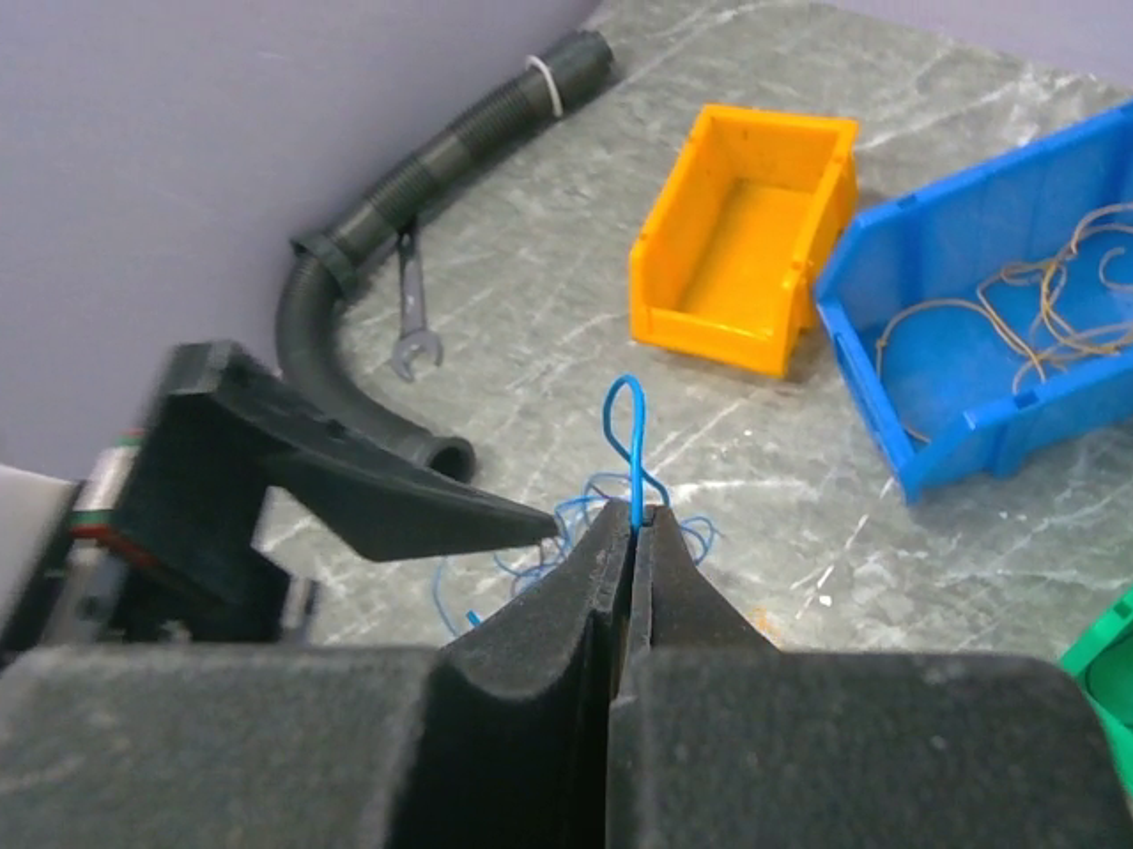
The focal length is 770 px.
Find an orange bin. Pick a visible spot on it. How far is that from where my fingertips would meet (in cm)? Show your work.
Where the fingertips would meet: pixel (637, 517), depth ~ 14.9 cm
Orange bin: pixel (755, 207), depth ~ 61.7 cm
Forward = object depth - fingertip depth = 61.7 - 14.9 = 46.8 cm
Right of the fingertips ~ 7.6 cm
Down from the fingertips ~ -19.0 cm
Distance = sqrt(forward**2 + right**2 + down**2) = sqrt(46.8**2 + 7.6**2 + (-19.0)**2) = 51.1 cm
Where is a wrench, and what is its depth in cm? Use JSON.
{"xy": [416, 344], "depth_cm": 66.0}
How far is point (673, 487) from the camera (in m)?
0.542
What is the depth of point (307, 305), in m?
0.665
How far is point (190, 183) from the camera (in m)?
0.604
